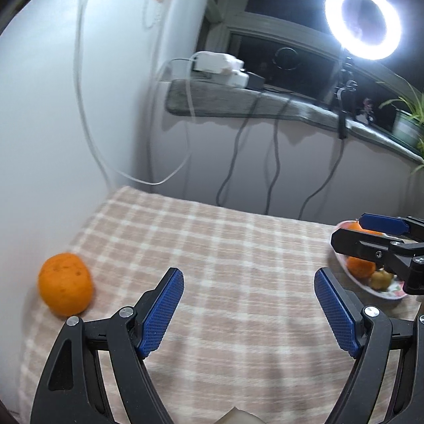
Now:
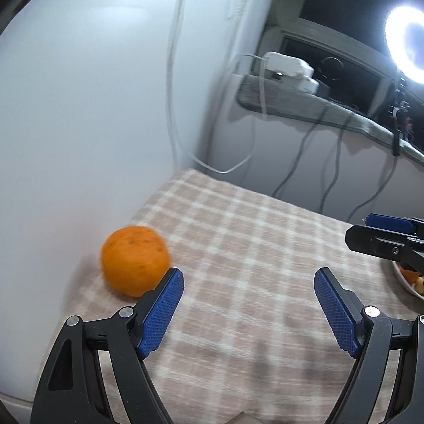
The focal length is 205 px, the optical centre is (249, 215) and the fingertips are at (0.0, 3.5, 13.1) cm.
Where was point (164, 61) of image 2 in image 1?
[71, 92]
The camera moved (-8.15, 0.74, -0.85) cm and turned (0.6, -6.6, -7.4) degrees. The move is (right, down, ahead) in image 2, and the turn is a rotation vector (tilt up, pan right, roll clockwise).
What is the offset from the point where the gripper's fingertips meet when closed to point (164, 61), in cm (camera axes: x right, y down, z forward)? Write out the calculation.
Match in image 1: (71, 92)
Lens distortion: too large to triangulate
Estimated depth: about 18.0 cm
Right of the camera: about -10.3 cm
Down from the camera: about -18.6 cm
Offset = (right, down, depth) - fingertips = (-10.3, -18.6, 18.0) - (0.0, 3.5, 13.1) = (-10.3, -22.1, 4.9) cm
Between the fingers? no
